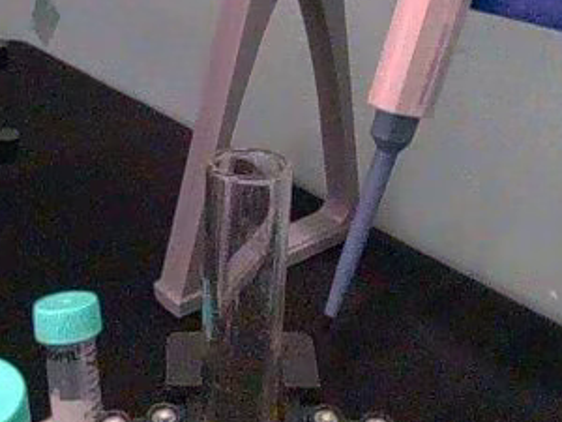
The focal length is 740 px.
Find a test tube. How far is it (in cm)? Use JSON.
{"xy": [250, 184], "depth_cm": 12.8}
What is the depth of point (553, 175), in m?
0.419
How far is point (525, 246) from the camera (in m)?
0.445
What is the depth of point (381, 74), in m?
0.292
